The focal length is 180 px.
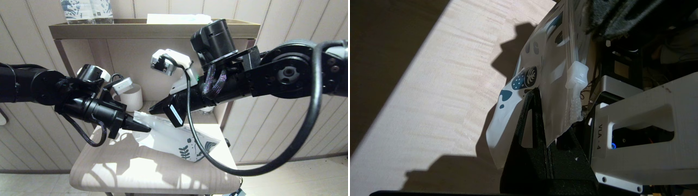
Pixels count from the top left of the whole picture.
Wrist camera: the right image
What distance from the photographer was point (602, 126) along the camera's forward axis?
43.3 centimetres

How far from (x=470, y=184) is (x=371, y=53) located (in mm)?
178

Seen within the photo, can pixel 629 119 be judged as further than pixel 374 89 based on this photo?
Yes

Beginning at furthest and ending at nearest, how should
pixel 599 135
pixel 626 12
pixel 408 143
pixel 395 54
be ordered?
pixel 599 135
pixel 395 54
pixel 408 143
pixel 626 12

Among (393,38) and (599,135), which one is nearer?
(393,38)

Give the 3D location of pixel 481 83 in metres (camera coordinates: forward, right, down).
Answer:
(0.225, -0.055, -0.020)

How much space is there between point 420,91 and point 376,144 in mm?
65

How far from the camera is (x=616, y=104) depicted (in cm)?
41.4

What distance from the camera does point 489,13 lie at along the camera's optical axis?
264 millimetres

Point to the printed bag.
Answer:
(551, 81)

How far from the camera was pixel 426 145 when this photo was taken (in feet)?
0.595

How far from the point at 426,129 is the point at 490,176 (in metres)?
0.085

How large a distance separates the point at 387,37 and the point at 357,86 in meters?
0.065

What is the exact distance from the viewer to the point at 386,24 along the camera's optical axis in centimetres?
20.7

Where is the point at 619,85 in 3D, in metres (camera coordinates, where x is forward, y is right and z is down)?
(0.508, 0.273, -0.039)

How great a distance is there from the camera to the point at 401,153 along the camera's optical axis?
17.1cm

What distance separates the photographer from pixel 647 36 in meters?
0.493

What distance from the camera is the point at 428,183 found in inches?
6.75
